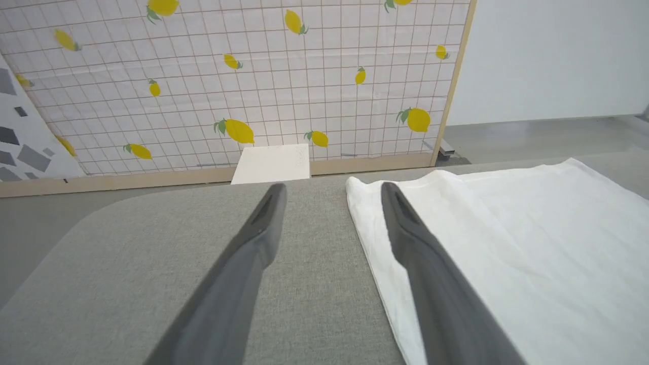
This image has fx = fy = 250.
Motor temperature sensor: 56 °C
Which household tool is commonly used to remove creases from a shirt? A clothes iron
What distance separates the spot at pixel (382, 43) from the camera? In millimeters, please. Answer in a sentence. The spot at pixel (382, 43) is at a depth of 694 mm.
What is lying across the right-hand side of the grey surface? A white cloth
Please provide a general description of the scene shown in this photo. Two dark gripper fingers extend over a grey surface, part of which is covered on the right by a white cloth. Behind it stands a white panel with a grid pattern and yellow lemons, and a small plain white piece rests against its lower edge.
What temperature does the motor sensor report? The motor temperature sensor reports 56 °C.
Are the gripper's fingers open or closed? The gripper's fingers are open, with a clear gap between them.
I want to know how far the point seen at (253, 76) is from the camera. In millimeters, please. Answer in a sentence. Seen from the camera, the point seen at (253, 76) lies at a depth of 720 mm.
